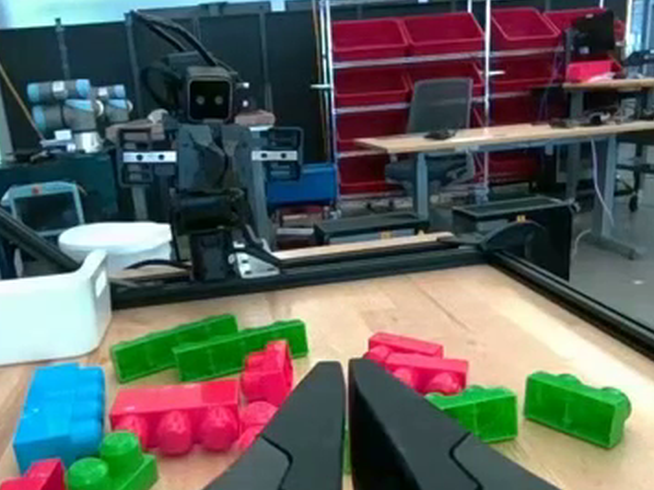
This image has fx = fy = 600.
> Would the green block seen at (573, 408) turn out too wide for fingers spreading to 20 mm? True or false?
true
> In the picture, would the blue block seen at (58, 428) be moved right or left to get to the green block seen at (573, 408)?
right
